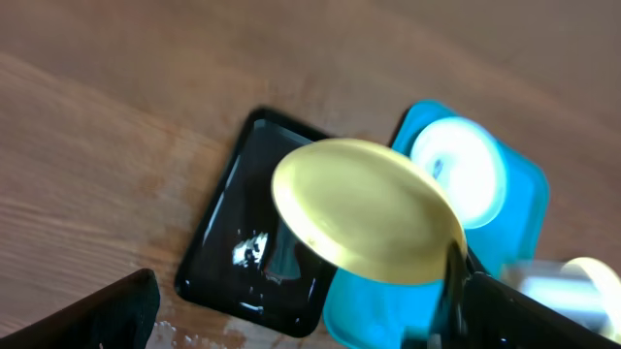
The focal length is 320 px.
How far does the point at [490, 24] lie from the point of view of this shot? A rough figure will do.
Answer:
0.64 m or so.
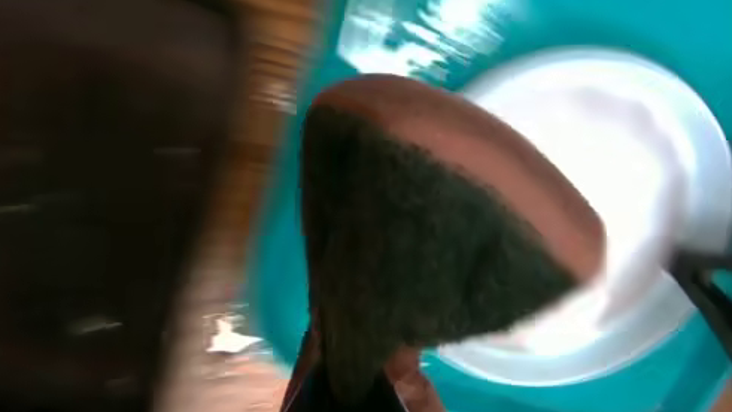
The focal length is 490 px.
How far does the point at [524, 73] lie from the point of view of this shot? A rough figure will do.
Answer:
0.26 m or so.
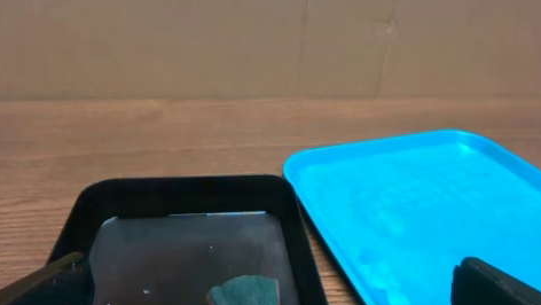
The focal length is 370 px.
How far does the point at [36, 120] lie from the point of view of this shot? A rough figure will do.
Answer:
0.52 m or so.
